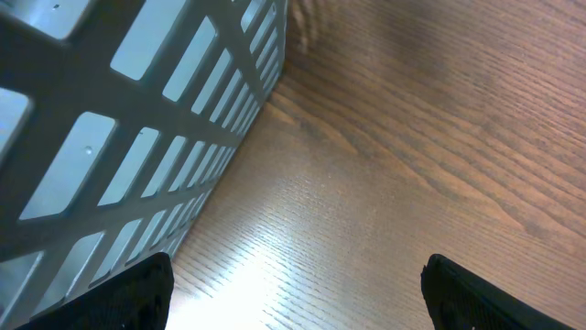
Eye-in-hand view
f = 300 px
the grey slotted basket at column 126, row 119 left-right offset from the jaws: left 46 mm
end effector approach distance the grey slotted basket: 10 mm
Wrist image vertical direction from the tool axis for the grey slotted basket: up
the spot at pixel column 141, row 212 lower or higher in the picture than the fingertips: higher
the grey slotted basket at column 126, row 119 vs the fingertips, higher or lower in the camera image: higher
